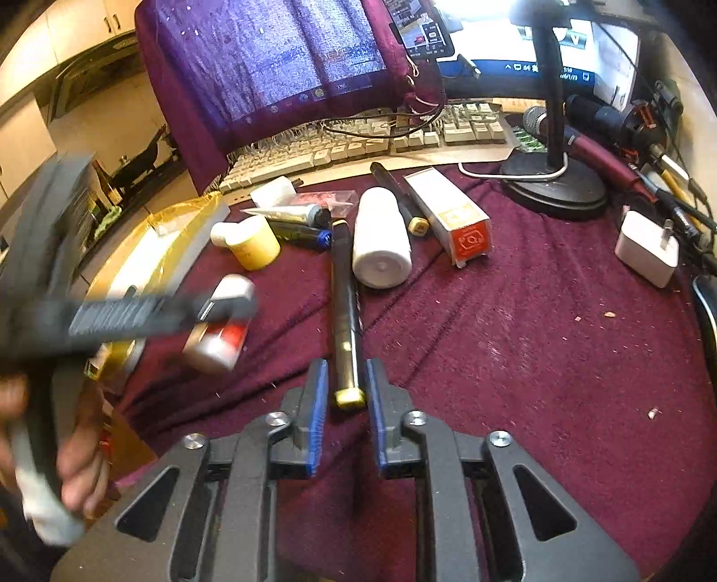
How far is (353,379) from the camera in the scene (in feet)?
0.40

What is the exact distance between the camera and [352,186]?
0.924 feet

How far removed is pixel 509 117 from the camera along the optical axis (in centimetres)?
29.3

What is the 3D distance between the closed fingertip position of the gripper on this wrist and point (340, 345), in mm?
14

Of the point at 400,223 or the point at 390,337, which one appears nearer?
the point at 390,337

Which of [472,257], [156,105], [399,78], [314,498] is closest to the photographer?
[314,498]

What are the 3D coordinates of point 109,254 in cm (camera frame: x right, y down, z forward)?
(-86.0, -14.6, 72.5)

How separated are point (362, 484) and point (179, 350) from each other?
0.572ft

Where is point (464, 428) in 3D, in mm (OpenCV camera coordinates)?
(50, 56, 99)

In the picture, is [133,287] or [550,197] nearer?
[550,197]

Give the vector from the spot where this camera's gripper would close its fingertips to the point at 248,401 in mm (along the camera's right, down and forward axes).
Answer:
(-57, 24, 13)

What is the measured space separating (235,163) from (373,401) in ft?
1.57

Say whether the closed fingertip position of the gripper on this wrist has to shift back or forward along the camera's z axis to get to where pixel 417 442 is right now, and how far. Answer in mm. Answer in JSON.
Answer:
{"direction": "back", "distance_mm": 60}

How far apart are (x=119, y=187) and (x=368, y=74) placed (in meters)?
1.24

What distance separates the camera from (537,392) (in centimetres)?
9.5

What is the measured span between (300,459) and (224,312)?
0.271ft

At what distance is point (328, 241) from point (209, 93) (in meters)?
0.39

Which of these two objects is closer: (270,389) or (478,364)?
(478,364)

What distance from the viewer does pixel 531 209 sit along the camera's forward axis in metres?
0.17

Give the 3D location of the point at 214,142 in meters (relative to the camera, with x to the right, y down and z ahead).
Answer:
(-0.231, -0.268, 0.394)

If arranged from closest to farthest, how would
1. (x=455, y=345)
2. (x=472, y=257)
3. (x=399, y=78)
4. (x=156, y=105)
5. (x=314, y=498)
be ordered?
(x=314, y=498) < (x=455, y=345) < (x=472, y=257) < (x=399, y=78) < (x=156, y=105)

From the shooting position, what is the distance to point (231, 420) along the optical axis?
13.7 cm

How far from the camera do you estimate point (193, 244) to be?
28.3cm

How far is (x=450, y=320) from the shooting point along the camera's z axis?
5.39 inches

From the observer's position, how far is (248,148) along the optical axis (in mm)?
411

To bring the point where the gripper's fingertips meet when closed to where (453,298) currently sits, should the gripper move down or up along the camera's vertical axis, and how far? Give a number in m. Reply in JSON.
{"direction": "up", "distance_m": 0.034}

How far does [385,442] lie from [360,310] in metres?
0.10
